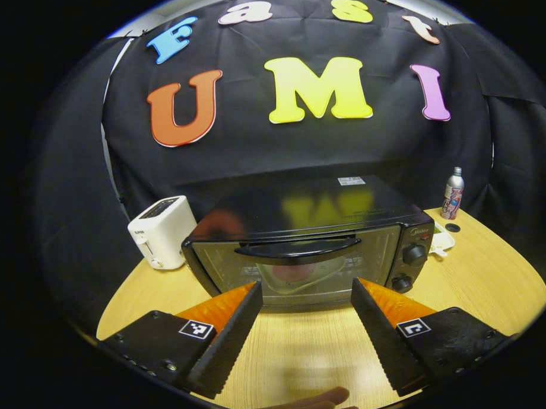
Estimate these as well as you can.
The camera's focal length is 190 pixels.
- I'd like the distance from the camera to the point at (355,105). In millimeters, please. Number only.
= 457
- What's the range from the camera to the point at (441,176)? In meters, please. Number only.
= 0.494
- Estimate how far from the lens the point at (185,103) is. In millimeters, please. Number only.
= 501
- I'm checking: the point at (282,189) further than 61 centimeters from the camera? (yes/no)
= no
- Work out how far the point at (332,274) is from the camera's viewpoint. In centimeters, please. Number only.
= 21.5
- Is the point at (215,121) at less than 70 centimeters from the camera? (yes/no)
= yes
